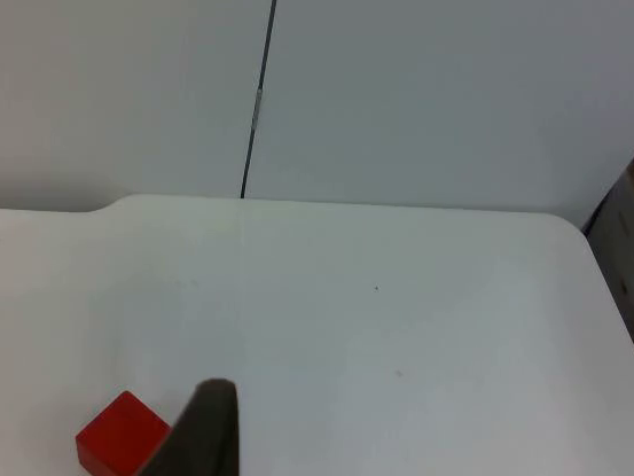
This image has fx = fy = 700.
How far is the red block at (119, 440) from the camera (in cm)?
50.7
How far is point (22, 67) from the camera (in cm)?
59.0
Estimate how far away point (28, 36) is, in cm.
56.8
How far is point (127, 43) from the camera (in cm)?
57.8
